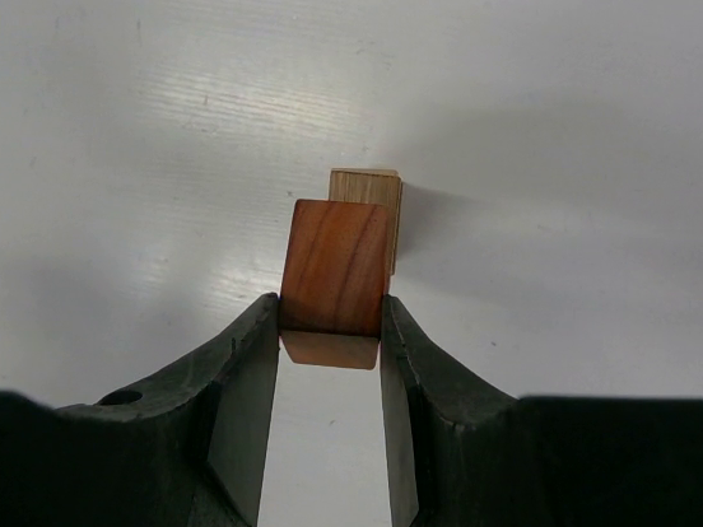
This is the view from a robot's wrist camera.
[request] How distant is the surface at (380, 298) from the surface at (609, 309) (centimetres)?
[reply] Close to 27.3 centimetres.
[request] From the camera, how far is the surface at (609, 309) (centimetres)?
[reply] About 35.4 centimetres.
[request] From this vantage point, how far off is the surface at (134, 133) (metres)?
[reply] Somewhere near 0.367 metres.
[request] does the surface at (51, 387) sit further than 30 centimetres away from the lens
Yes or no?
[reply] Yes.
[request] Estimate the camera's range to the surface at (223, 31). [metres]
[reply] Somewhere near 0.346 metres.
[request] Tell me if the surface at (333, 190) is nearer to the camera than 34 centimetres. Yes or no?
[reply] Yes.
